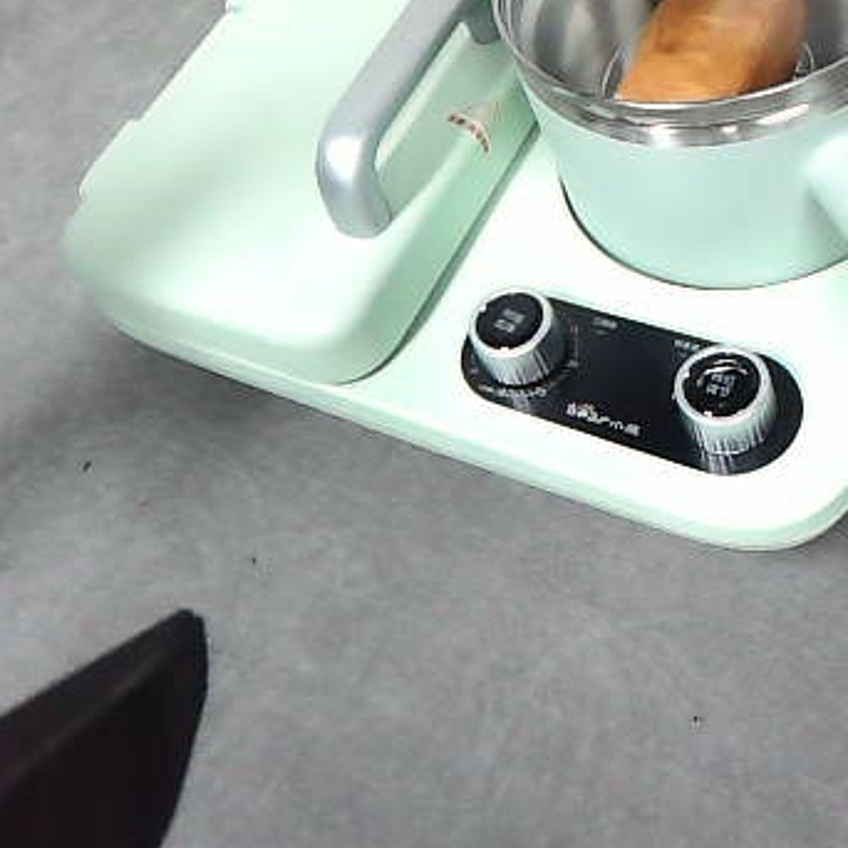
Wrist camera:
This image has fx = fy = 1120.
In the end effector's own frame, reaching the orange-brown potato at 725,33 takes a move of 5.8cm right, 4.4cm up and 28.6cm forward.
